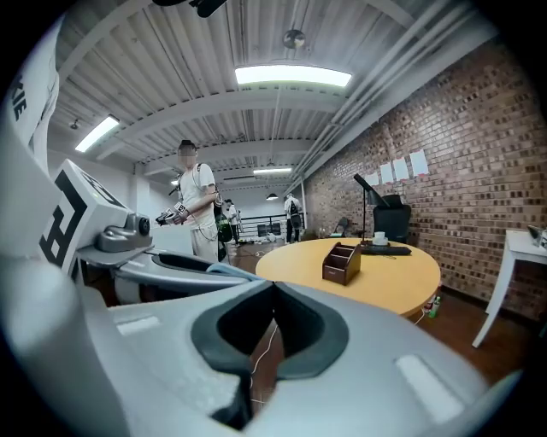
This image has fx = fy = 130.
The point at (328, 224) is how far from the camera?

~361 centimeters

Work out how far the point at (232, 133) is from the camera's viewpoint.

~262 centimeters

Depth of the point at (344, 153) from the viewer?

~250 centimeters

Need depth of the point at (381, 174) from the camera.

~164 centimeters

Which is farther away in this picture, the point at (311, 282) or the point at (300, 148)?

The point at (300, 148)

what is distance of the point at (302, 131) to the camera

~280 centimeters

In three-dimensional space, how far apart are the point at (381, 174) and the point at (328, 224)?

~217 centimeters

